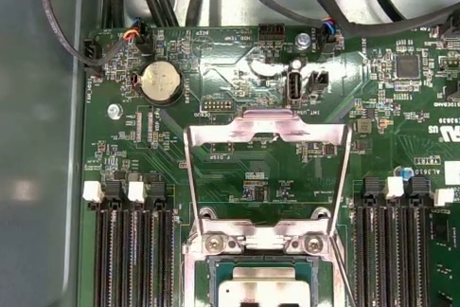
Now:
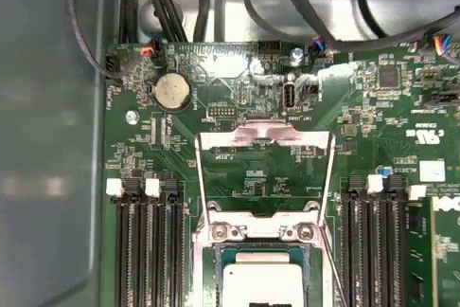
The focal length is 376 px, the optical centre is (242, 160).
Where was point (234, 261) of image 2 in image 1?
[231, 276]
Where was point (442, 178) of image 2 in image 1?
out of view
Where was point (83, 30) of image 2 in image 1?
[56, 10]
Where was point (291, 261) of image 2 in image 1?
[297, 276]
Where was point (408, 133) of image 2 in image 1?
[431, 129]
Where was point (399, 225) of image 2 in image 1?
[422, 235]
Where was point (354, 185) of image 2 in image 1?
[370, 188]
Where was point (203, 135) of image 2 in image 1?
[193, 128]
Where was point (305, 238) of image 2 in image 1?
[313, 250]
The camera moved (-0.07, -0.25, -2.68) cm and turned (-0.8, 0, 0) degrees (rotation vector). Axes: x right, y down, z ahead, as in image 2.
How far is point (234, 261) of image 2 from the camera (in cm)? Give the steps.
In image 1: (231, 276)
Lens distortion: small
Corrected for the turn = (231, 276) rotated by (0.8, 0, 0) degrees = (231, 270)
Shift in y = 270 - 261 = 9 px, too small to triangulate
Depth by eye ≈ 20.0 cm
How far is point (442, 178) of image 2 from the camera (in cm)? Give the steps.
In image 1: out of view, so can't triangulate
Depth by eye ≈ 20.6 cm
